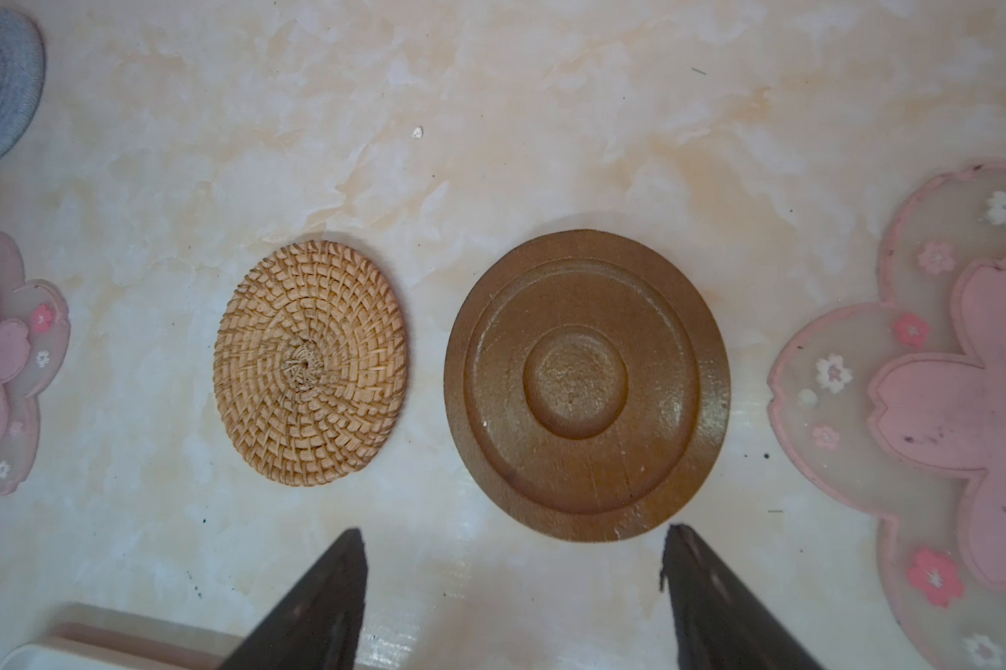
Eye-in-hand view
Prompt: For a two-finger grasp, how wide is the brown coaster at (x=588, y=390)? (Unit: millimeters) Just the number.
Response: 107

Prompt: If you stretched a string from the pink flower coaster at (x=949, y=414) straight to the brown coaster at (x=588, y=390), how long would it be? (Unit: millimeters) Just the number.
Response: 117

